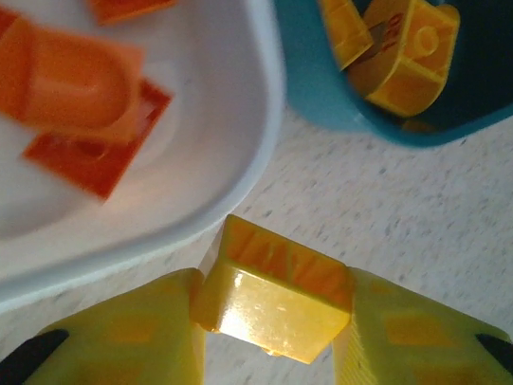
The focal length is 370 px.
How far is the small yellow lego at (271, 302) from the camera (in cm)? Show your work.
Actual size ≈ 2.4 cm
Edge pixels: (254, 343), (296, 244)
Size in the image = √((296 - 254)² + (343 - 244)²) = 108 px
Distance from the camera = focal length · actual size / size in the image = 370 · 2.4 / 108 = 8.2 cm
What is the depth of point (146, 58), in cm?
16.0
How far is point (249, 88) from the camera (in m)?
0.12
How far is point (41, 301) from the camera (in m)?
0.15
